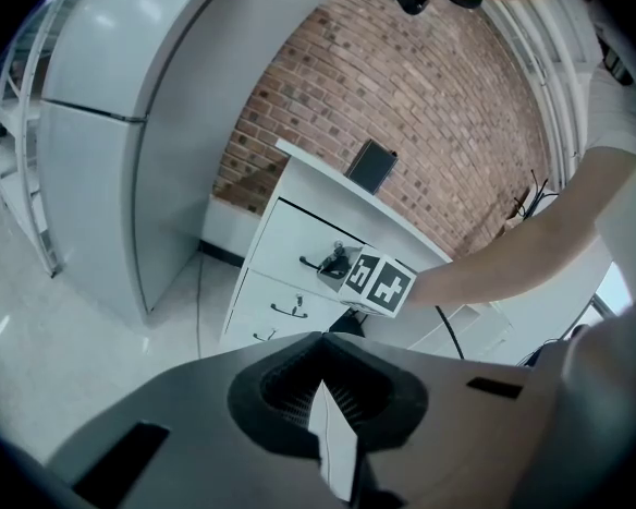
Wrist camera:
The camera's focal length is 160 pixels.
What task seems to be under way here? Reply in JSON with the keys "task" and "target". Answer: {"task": "apparently opening or closing a drawer using a hand-held gripper", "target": "a drawer of the white cabinet"}
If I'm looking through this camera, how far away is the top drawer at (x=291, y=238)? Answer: ~0.346 meters
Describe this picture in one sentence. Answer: A wide-angle view from above a gripper shows a person's arm reaching in with a white cube-shaped piece bearing black square markers, in front of a white cabinet with dark handles, with a brick-patterned wall behind and a large pale fridge-like cabinet to the left.
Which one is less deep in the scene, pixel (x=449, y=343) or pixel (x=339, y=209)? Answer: pixel (x=339, y=209)
